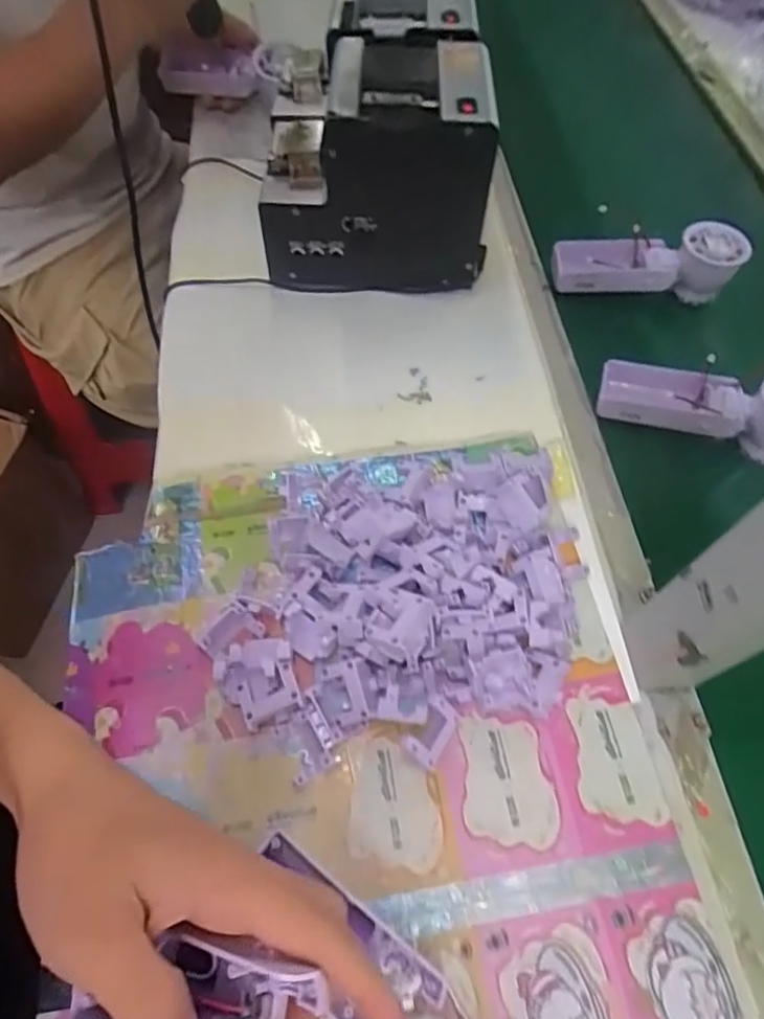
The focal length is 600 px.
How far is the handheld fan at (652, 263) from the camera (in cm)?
56.2
